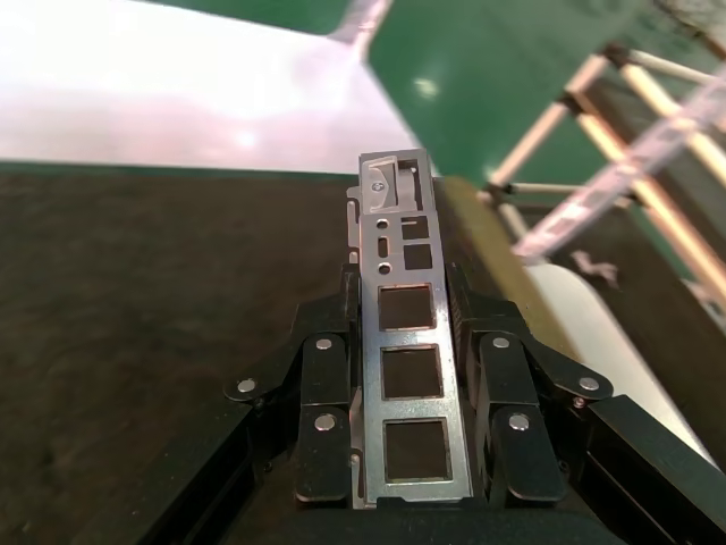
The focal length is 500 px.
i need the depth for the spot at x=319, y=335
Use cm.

Roughly 12.4 cm.

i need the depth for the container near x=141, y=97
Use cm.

Roughly 50.2 cm.

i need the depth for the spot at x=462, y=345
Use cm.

Roughly 13.1 cm.

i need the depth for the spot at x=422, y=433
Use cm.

Roughly 12.7 cm.

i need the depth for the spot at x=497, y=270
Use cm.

Roughly 40.6 cm.

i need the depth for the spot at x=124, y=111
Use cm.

Roughly 48.1 cm.

